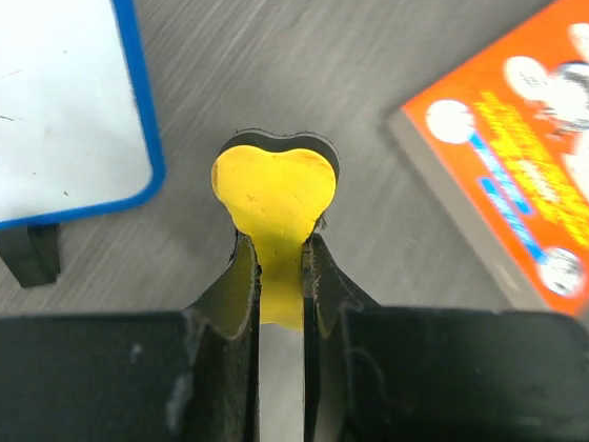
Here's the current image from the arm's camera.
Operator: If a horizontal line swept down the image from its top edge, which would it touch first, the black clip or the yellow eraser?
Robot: the yellow eraser
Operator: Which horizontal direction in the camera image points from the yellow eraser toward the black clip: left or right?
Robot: left
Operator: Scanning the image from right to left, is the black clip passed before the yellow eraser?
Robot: no
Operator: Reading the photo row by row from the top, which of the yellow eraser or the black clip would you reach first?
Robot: the yellow eraser
